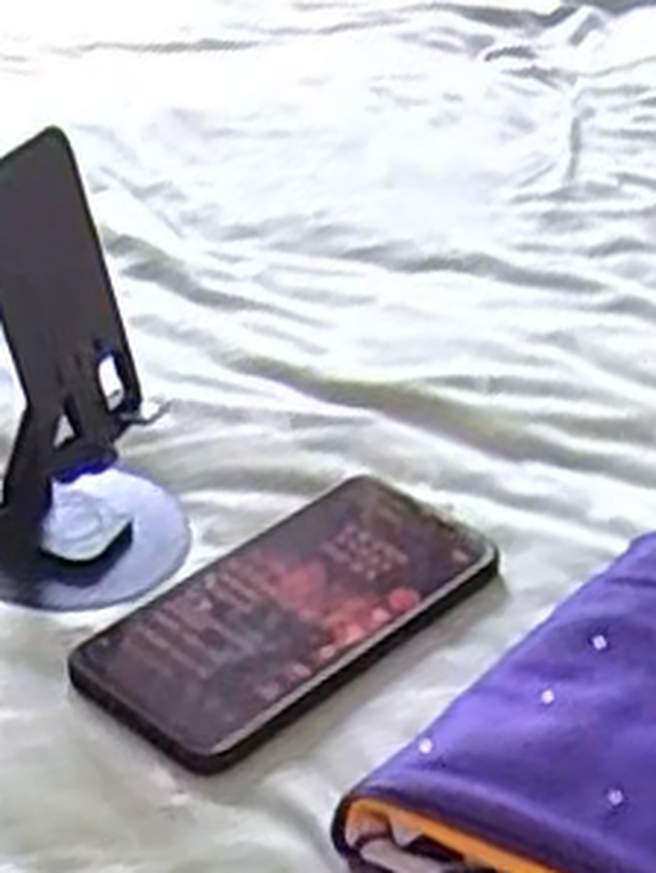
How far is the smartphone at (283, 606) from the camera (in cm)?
62.1
